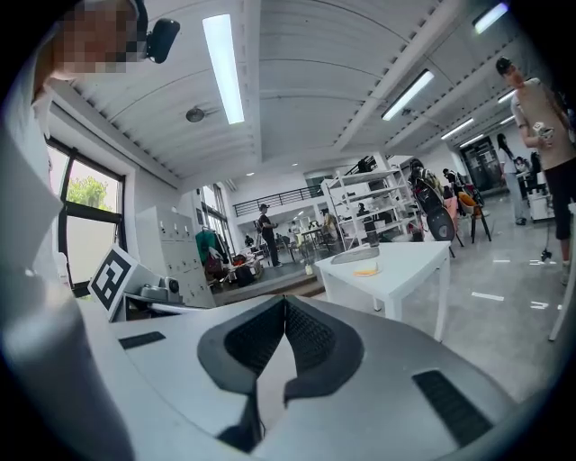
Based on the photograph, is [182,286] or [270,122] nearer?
[182,286]

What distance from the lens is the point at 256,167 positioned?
2.758m

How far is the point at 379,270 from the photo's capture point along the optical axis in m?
0.597

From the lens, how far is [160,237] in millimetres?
1320

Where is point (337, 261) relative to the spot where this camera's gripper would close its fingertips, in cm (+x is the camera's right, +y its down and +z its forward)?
(41.2, 19.8, 89.7)

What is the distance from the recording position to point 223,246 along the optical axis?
11.042 feet

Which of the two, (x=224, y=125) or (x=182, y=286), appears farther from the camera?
(x=224, y=125)

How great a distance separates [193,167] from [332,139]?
10.358ft

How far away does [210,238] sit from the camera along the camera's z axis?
3044 mm

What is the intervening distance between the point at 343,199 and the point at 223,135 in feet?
8.240

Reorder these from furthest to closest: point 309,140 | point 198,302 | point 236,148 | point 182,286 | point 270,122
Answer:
point 309,140, point 236,148, point 270,122, point 198,302, point 182,286

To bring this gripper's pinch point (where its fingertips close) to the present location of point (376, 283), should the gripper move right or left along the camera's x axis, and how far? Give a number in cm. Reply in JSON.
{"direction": "right", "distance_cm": 39.5}

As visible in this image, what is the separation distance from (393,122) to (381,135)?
0.571 metres

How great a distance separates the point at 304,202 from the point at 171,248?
14.912 ft

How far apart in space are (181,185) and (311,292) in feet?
11.485

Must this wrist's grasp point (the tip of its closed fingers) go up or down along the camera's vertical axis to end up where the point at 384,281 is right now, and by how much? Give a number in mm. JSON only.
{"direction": "down", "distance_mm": 169}

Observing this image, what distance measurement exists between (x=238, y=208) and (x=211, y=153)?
3.034 metres

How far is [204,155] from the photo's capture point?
7.153 ft

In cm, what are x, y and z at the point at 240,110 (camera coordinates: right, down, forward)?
(-52.3, -138.4, 123.5)

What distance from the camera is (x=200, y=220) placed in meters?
3.468

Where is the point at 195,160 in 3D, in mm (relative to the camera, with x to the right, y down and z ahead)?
(-1777, -1355, 2226)

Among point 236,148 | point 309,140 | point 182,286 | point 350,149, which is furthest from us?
point 350,149

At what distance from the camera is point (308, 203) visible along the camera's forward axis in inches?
205.67

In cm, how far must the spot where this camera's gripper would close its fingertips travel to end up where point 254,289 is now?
282.6

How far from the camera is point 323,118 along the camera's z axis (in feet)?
6.782

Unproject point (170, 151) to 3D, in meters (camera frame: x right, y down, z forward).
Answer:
(-1.975, -1.331, 1.718)

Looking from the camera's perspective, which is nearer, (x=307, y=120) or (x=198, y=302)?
(x=198, y=302)
